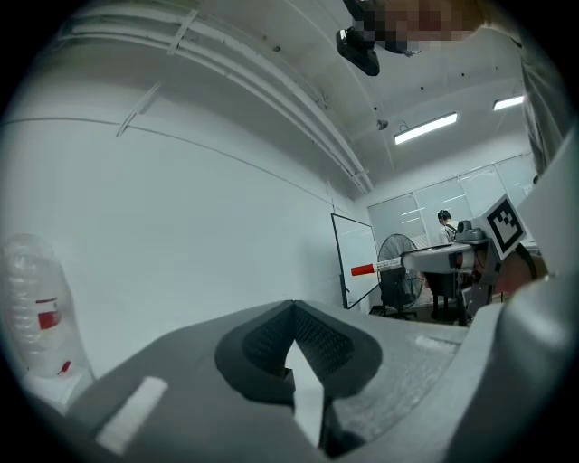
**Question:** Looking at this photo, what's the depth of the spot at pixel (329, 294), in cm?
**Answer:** 140.1

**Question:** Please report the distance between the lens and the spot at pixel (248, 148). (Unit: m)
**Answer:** 1.123

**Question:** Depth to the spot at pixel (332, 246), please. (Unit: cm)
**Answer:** 170.5

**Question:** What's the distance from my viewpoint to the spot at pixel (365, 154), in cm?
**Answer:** 272.0

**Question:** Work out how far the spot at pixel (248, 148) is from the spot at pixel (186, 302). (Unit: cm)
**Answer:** 127.7

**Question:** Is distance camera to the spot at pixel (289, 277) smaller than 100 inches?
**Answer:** Yes.

